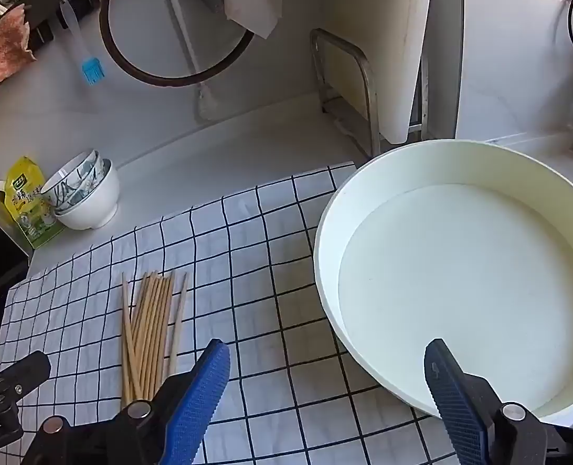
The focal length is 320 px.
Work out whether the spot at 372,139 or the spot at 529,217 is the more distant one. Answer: The spot at 372,139.
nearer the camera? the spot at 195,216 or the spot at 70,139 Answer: The spot at 195,216.
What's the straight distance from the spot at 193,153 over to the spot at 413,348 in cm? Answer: 49.4 centimeters.
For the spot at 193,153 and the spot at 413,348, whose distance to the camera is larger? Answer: The spot at 193,153.
